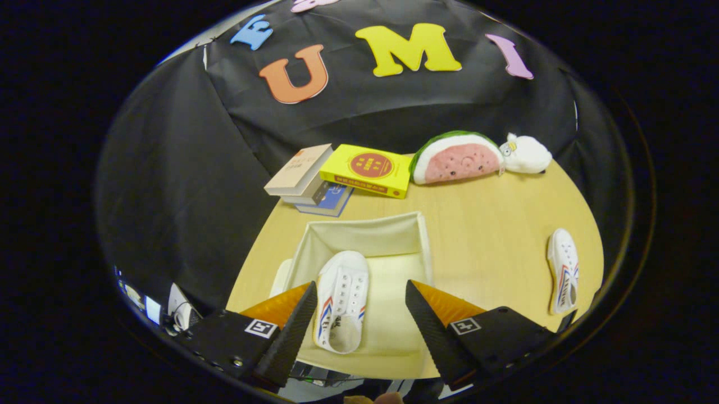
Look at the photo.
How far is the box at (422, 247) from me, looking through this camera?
The depth is 217 millimeters.

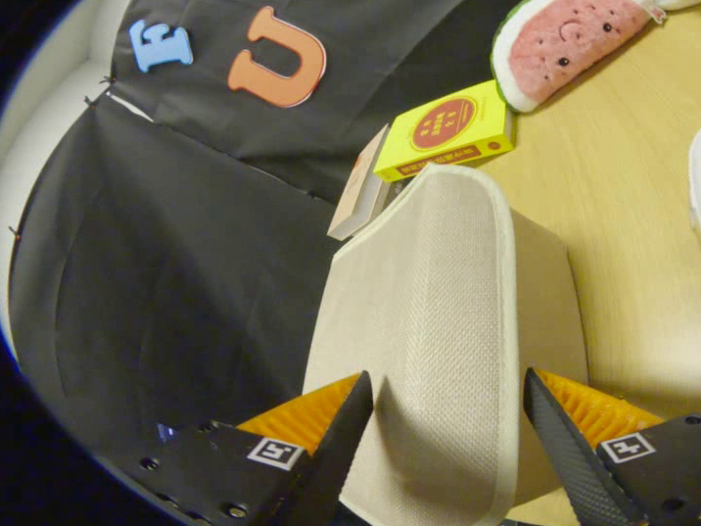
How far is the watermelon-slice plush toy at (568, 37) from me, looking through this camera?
The depth is 224 millimeters.

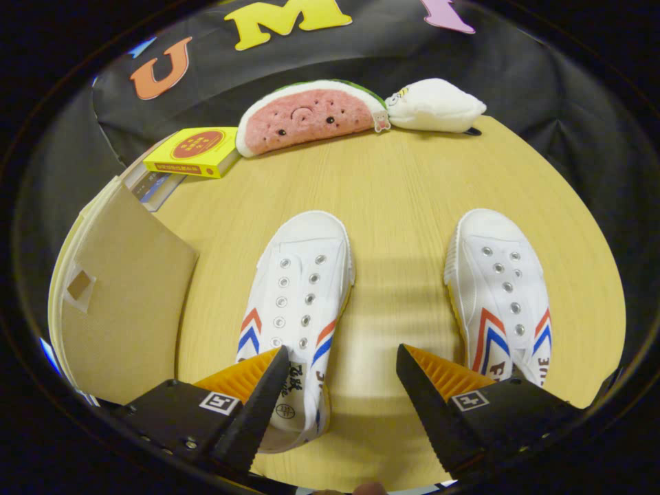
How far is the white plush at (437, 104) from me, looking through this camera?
The depth is 272 millimeters.

